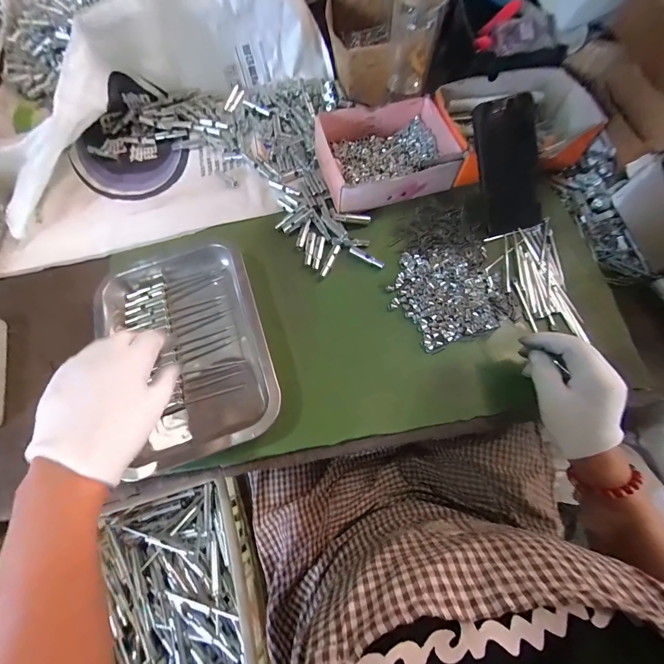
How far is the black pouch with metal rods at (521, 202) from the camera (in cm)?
38.0
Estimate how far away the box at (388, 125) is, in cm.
42.4
